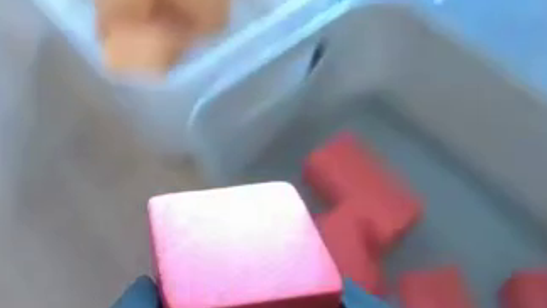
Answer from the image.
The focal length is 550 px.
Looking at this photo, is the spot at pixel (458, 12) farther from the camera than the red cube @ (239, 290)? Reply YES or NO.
YES
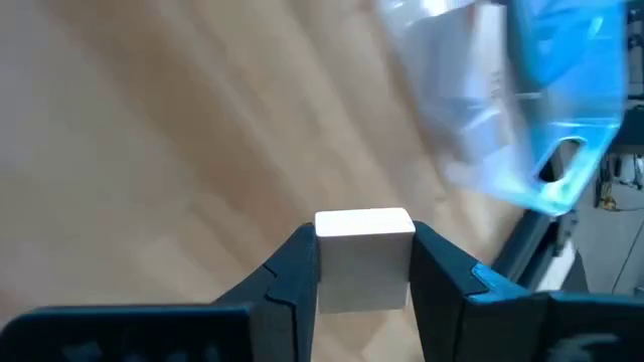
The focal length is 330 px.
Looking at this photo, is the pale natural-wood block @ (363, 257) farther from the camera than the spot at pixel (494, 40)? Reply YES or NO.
NO
